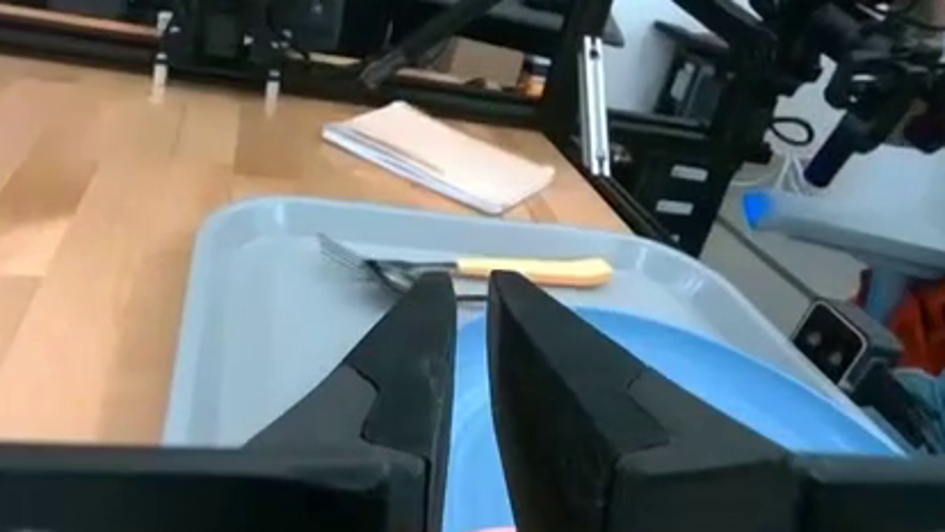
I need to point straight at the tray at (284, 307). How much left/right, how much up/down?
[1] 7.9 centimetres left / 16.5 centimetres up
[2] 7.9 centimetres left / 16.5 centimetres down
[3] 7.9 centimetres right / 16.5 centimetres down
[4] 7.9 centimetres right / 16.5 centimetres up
2
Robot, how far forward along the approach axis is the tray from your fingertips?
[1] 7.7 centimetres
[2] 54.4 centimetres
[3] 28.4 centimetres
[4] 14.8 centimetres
3
